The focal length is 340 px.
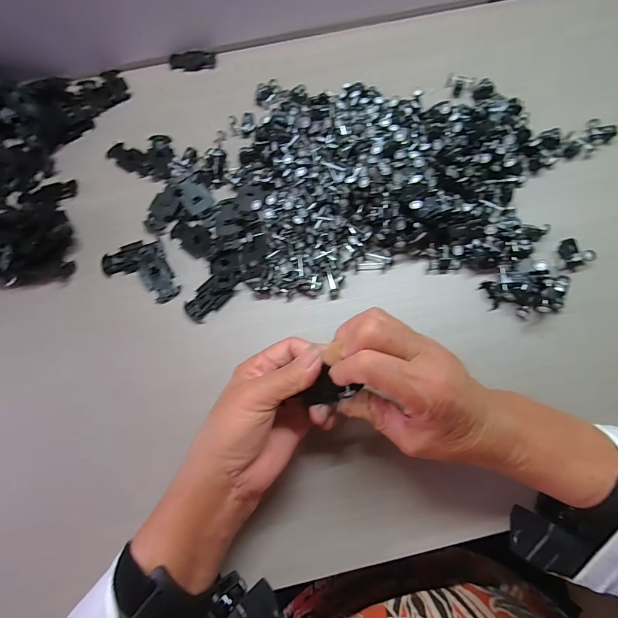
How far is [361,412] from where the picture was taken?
0.745ft

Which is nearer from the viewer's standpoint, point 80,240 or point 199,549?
point 199,549

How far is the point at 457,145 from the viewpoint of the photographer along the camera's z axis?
0.351 metres

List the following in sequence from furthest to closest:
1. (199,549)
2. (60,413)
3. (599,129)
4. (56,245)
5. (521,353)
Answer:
(60,413) → (599,129) → (56,245) → (521,353) → (199,549)

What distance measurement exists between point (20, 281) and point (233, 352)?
0.745 ft

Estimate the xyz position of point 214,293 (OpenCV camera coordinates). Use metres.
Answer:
(-0.091, -0.015, 0.328)

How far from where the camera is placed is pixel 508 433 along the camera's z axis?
0.691 feet

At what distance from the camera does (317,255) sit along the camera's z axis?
1.055 feet

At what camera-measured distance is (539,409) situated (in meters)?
0.229

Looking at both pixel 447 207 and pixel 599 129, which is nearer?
pixel 447 207

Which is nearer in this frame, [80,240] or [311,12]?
[80,240]

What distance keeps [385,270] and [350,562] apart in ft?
0.799

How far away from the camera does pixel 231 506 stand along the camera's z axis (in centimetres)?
21.8

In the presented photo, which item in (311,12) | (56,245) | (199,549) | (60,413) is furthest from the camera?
(311,12)

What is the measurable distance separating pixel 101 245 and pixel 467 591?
0.465 meters

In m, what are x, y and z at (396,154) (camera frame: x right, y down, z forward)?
(0.088, -0.155, 0.343)

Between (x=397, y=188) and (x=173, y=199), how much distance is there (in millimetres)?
234

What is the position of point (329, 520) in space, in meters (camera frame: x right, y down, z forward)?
(0.016, 0.160, 0.257)

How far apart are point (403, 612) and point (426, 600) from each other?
22mm

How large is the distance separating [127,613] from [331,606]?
7.46 inches

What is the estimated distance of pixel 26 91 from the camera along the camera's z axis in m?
0.415

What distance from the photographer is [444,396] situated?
189mm

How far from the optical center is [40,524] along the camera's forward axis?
0.440 meters
